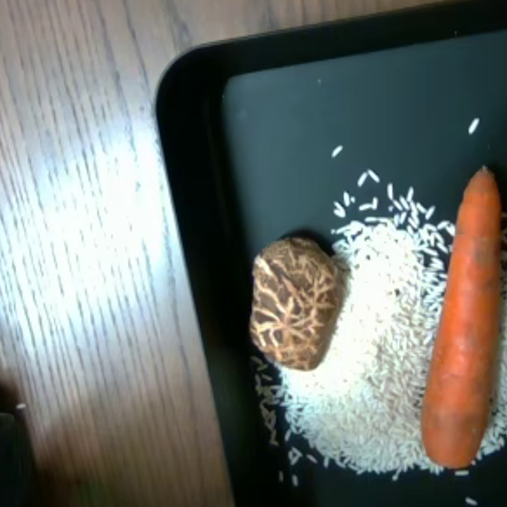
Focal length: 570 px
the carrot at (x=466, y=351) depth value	0.25 m
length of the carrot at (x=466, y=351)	0.14 m
